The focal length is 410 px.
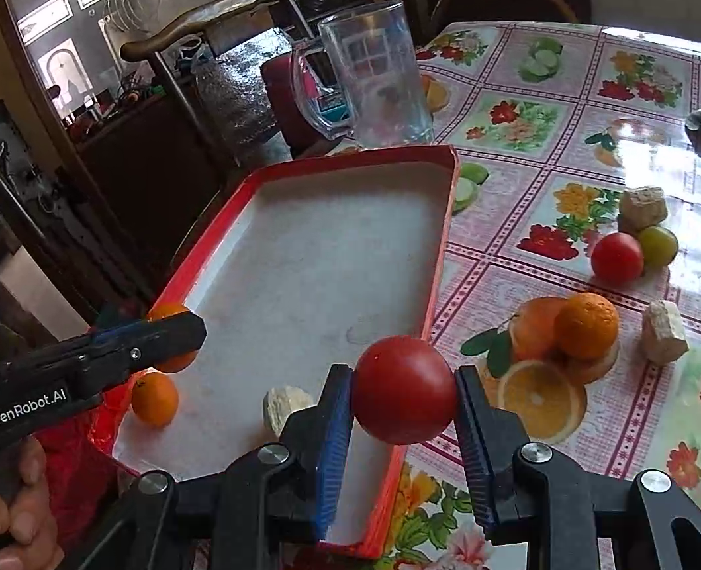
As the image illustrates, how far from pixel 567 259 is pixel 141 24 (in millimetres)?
1640

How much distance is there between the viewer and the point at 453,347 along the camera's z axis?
8.68 inches

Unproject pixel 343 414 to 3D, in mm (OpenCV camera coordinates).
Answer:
(-2, 33, 102)

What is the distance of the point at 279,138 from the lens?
627 mm

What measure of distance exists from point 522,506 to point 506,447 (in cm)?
1.7

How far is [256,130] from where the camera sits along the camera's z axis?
75.7 cm

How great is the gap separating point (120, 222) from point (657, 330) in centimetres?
129.2

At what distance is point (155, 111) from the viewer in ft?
3.337

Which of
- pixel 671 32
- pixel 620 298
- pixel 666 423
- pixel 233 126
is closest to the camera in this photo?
pixel 666 423

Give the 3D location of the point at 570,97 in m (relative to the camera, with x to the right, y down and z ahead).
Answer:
(0.227, -0.198, 0.350)

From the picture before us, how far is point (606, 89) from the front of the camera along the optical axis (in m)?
0.334

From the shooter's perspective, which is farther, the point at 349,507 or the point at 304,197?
the point at 304,197

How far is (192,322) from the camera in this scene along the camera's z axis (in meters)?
0.184

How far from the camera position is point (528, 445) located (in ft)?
0.253

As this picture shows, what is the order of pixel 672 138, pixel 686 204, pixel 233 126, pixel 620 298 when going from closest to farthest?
pixel 620 298
pixel 686 204
pixel 672 138
pixel 233 126

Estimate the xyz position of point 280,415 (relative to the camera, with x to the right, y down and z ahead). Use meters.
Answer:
(-0.035, 0.063, 0.191)

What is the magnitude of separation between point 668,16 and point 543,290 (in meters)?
1.505

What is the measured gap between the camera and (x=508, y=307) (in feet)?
0.737

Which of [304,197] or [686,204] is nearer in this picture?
[686,204]

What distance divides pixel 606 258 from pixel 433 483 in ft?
0.508

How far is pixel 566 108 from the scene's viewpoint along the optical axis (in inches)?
13.65

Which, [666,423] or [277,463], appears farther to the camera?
[666,423]

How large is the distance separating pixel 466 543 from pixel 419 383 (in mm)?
98
